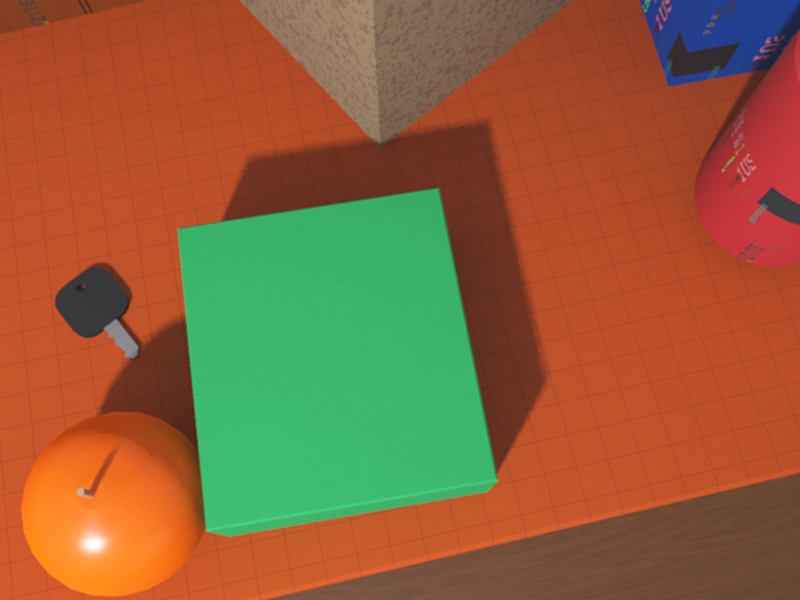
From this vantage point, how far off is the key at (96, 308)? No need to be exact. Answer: Approximately 38 centimeters
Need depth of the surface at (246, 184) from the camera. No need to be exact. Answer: Approximately 40 centimeters
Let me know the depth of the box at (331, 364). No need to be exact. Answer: Approximately 33 centimeters
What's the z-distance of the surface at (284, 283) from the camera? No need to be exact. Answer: Approximately 34 centimeters
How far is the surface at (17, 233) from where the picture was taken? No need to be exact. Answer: Approximately 39 centimeters
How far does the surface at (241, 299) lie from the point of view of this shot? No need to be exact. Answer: Approximately 33 centimeters
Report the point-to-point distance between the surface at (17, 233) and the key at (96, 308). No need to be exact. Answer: Approximately 6 centimeters
